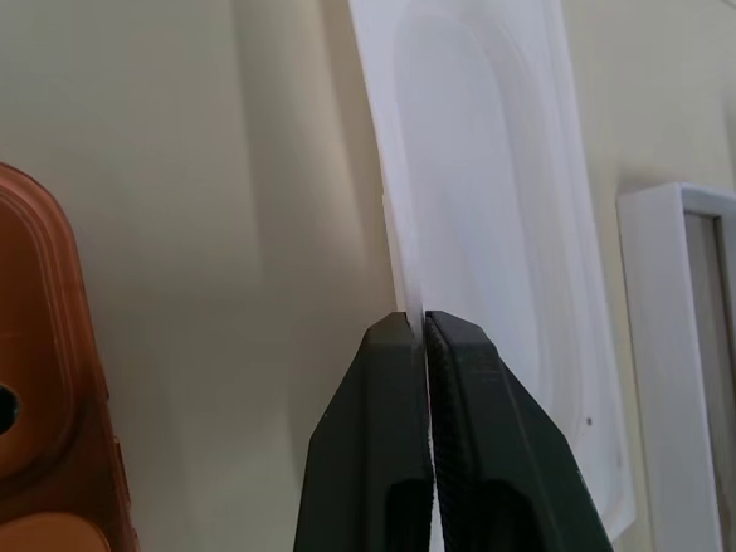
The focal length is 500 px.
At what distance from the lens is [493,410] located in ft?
0.215

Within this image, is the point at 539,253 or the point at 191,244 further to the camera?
the point at 539,253

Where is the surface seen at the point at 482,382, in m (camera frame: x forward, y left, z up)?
(0.070, -0.016, -0.015)

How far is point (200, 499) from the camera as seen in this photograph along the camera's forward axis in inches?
3.50

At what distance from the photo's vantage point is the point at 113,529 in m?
0.076

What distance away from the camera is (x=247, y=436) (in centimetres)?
9.6

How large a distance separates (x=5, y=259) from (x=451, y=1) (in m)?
0.127

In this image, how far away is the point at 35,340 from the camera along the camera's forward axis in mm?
73

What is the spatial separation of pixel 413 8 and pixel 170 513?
13.0cm

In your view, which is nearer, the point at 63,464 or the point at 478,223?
the point at 63,464

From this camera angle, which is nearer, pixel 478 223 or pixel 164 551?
pixel 164 551

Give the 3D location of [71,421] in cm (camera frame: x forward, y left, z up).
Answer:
(7.5, 4.6, -2.3)

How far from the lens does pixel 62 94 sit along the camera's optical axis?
3.31 inches

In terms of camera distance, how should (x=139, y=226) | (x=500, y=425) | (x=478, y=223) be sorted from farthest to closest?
(x=478, y=223) → (x=139, y=226) → (x=500, y=425)

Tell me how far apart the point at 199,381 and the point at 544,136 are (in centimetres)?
12.7

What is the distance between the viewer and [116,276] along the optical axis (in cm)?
8.5

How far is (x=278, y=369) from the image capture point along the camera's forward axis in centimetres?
10.2

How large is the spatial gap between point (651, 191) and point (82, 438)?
201 millimetres

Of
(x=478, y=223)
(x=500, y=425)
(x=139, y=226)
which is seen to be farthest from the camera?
(x=478, y=223)

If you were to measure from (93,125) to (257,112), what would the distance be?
3.2 centimetres

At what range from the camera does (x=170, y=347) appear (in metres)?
0.089

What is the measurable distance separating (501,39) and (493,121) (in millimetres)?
27

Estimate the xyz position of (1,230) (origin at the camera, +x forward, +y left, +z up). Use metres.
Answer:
(0.071, 0.053, 0.007)
